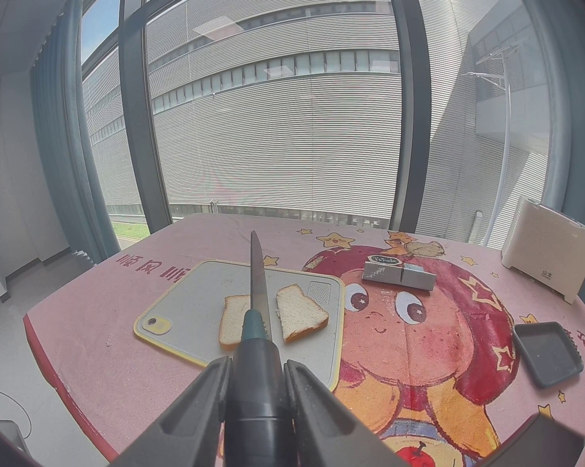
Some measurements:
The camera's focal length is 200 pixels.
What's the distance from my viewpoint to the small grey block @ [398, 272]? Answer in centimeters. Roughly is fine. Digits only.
30
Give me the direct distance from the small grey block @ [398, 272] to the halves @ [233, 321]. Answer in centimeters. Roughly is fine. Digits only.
25
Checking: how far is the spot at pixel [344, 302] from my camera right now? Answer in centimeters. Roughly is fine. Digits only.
27
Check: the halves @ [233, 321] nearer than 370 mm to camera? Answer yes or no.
Yes
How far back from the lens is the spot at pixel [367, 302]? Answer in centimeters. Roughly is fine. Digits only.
27
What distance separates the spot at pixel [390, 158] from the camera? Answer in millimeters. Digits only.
822
